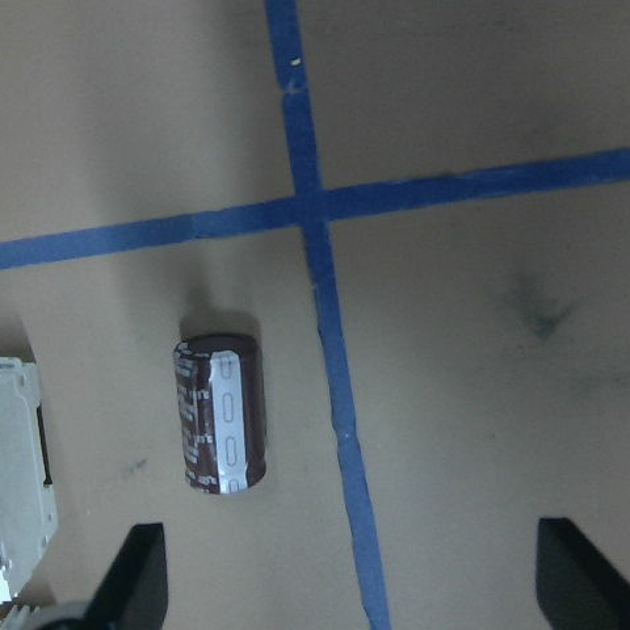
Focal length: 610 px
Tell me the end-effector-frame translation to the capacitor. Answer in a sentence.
Go 1.6 inches to the left, 1.4 inches up and 1.9 inches forward.
